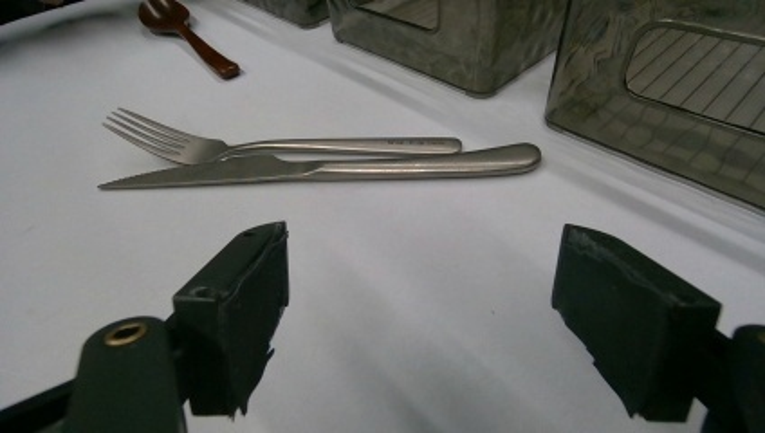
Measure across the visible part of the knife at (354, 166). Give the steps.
True size ≈ 21.7 cm
Edges: (126, 177), (541, 158)
Apparent size = √((541 - 126)² + (177 - 158)²) = 415 px
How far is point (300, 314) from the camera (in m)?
0.15
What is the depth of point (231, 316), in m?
0.07
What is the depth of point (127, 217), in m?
0.20
